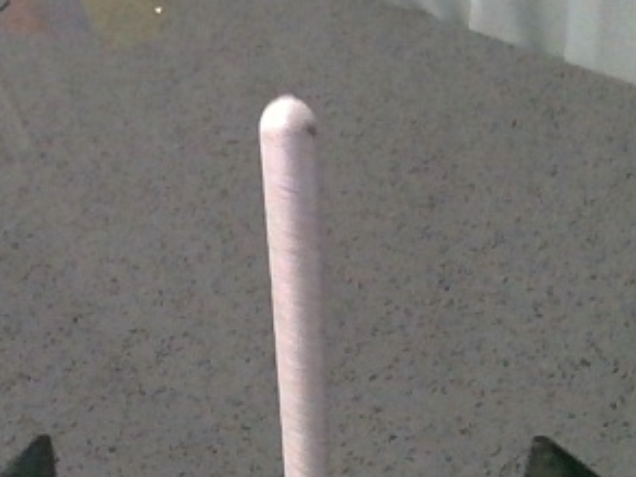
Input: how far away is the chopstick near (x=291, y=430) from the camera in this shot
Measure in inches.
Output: 5.4 inches
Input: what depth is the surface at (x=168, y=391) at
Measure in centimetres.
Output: 36.8 centimetres
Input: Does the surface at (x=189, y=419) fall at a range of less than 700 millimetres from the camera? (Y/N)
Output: Y
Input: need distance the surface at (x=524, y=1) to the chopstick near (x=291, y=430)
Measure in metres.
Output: 0.413 metres
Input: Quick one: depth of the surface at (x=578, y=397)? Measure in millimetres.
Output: 330 millimetres
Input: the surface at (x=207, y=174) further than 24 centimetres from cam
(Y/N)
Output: Y
